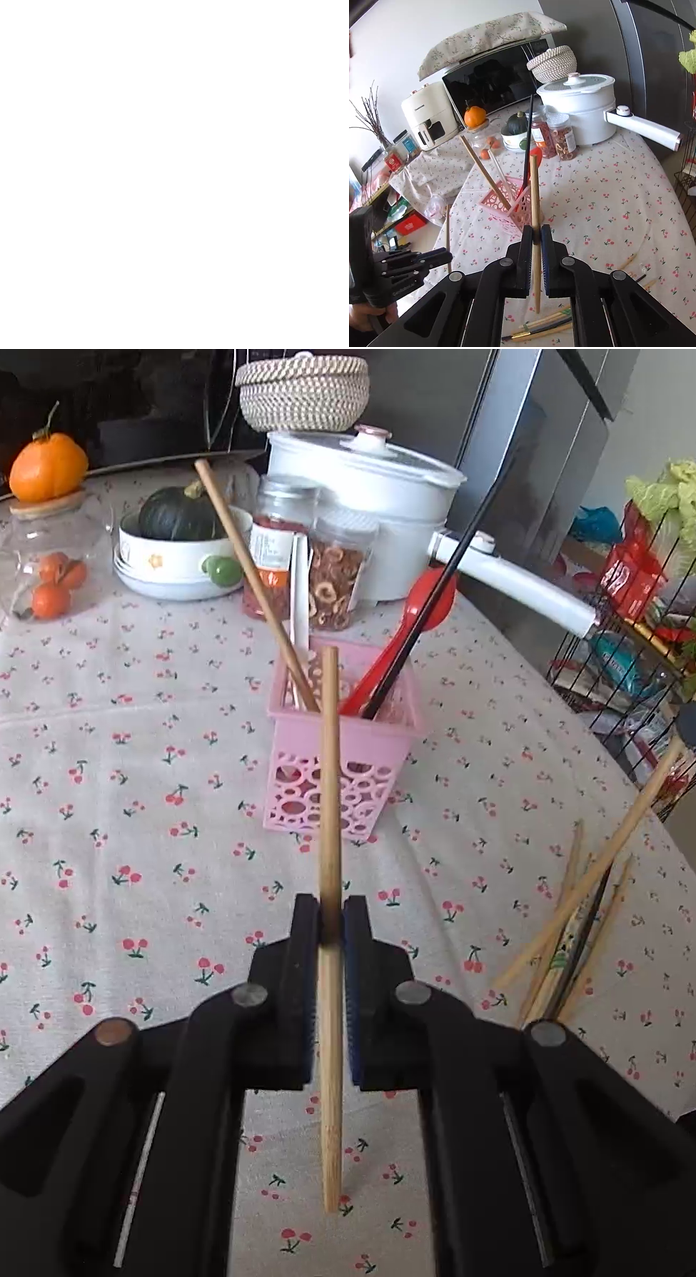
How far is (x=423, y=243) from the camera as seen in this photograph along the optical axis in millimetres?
854

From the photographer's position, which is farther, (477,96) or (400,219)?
(400,219)

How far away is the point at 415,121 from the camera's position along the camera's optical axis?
2.012 ft

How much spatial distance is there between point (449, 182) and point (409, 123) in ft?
1.22

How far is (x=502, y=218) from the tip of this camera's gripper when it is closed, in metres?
0.16

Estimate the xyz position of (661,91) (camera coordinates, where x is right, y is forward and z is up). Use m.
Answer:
(0.520, 0.406, 0.338)

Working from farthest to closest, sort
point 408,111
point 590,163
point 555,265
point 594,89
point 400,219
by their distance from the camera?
point 400,219 > point 408,111 > point 590,163 > point 594,89 > point 555,265

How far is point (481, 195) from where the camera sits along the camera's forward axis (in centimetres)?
45.9

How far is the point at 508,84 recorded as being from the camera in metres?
0.60

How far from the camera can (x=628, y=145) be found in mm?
397

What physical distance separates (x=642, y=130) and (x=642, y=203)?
0.16m

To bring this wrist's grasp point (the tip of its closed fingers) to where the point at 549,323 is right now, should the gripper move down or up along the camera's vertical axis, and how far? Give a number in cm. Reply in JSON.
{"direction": "down", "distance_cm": 17.4}

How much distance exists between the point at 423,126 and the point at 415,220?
0.68 metres

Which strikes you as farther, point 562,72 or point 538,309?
point 562,72

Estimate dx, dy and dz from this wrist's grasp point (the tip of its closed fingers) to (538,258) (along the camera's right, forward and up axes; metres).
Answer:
(0.000, 0.004, -0.026)

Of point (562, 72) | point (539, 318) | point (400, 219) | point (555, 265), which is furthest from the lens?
point (400, 219)

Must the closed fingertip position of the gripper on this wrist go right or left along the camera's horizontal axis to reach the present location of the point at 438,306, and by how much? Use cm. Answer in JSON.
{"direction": "left", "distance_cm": 4.9}

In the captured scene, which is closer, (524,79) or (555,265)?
(555,265)

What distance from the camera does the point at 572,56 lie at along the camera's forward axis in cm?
42.4

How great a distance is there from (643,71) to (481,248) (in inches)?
27.69

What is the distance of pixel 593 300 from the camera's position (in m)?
0.04

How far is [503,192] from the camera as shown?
0.32 meters

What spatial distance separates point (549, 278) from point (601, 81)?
0.47 m

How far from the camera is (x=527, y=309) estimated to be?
195mm

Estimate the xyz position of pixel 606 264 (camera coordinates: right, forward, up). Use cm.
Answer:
(13.3, 20.8, -14.5)

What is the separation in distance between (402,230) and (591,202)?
4.177ft

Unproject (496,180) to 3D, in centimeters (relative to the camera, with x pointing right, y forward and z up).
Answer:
(-7.7, 48.5, -2.0)
